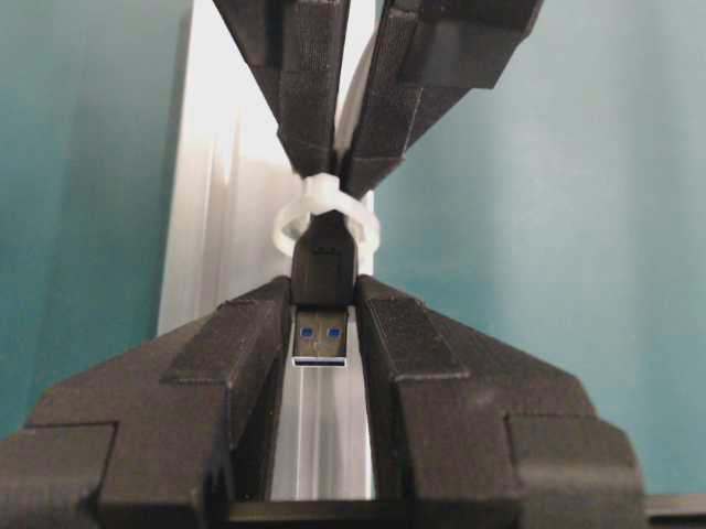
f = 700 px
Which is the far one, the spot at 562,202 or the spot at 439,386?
the spot at 562,202
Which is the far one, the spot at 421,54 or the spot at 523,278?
the spot at 523,278
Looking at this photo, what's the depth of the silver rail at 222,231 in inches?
around 8.5 inches
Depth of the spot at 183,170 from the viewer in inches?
around 8.8 inches
